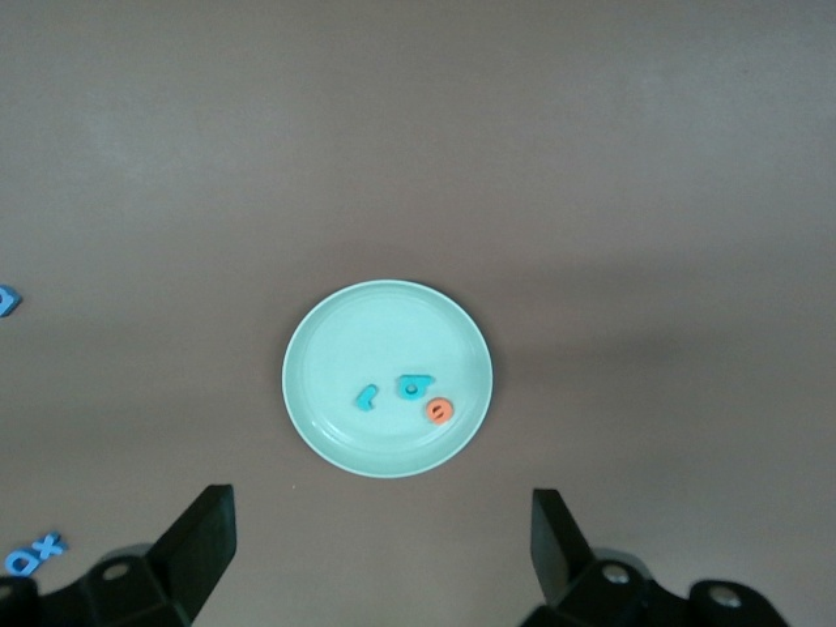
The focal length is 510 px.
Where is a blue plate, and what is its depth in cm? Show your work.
Position in the image: (375, 333)
Edge pixels: (282, 378), (491, 378)
Size in pixels = 491 - 282 = 209 px
Actual size ~ 19.8 cm
Depth = focal length * actual size / size in pixels = 510 * 19.8 / 209 = 48.3 cm
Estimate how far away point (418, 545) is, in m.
0.552
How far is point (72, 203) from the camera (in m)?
0.451
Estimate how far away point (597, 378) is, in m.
0.514
